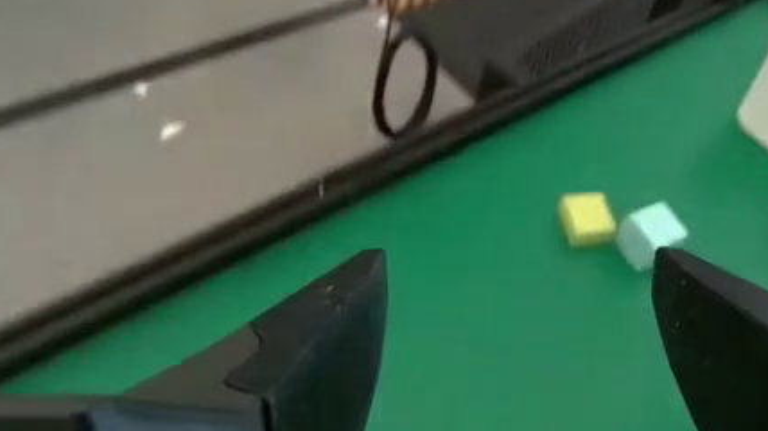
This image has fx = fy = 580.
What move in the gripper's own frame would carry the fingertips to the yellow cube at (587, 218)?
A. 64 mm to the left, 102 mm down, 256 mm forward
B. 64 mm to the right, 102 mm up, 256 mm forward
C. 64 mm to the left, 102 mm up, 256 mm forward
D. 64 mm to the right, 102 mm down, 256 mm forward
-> D
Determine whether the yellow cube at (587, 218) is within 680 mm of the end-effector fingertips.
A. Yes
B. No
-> A
